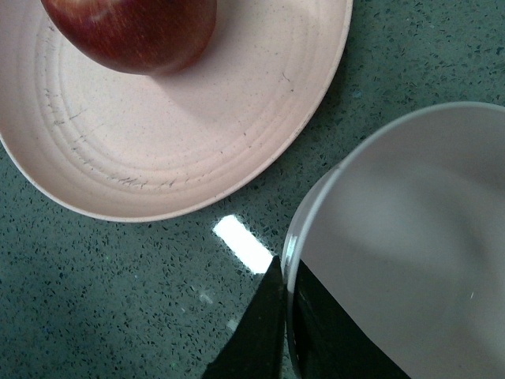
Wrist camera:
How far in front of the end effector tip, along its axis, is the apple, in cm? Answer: About 7.8 cm.
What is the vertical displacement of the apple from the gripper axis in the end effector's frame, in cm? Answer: 6.0 cm up.
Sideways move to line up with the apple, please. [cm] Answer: 5.5 cm to the left.
